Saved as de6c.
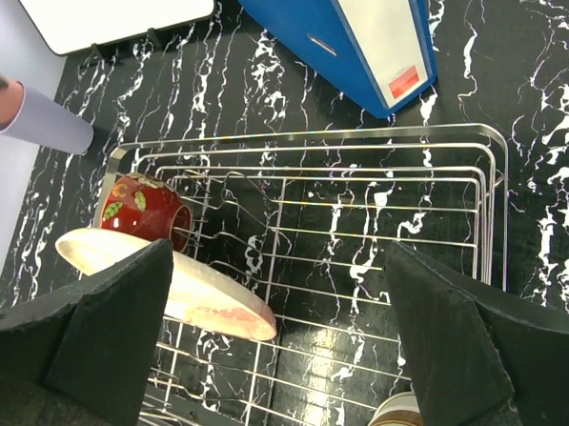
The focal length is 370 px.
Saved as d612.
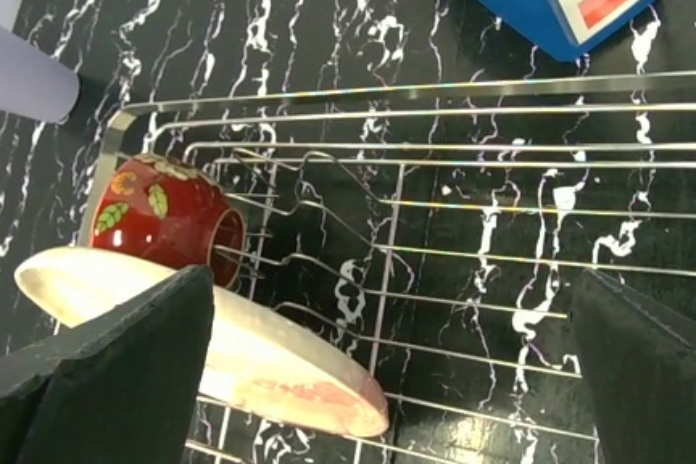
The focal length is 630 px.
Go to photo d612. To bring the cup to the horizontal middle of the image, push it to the right.
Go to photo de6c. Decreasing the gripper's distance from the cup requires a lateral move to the left.
